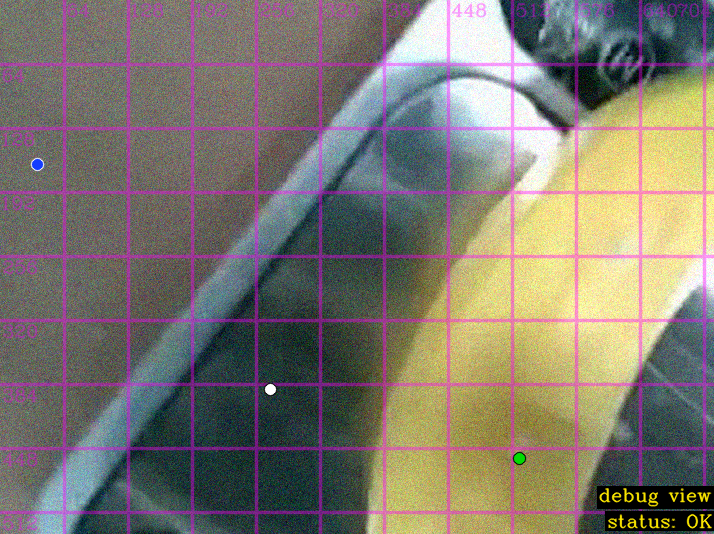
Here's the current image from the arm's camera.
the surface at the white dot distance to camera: 0.188 m
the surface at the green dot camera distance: 0.158 m
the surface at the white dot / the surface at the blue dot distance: 0.074 m
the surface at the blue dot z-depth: 0.206 m
